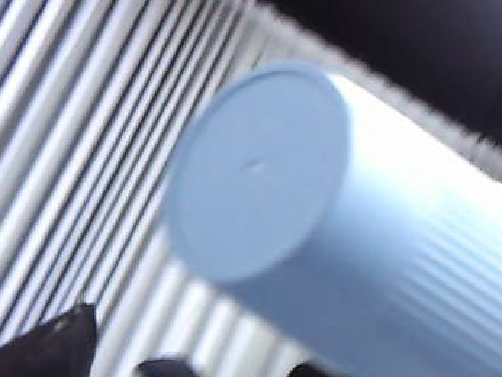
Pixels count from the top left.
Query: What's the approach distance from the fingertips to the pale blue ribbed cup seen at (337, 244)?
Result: 11 mm
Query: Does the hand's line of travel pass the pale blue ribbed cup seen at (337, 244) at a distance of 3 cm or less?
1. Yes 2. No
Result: 1. Yes
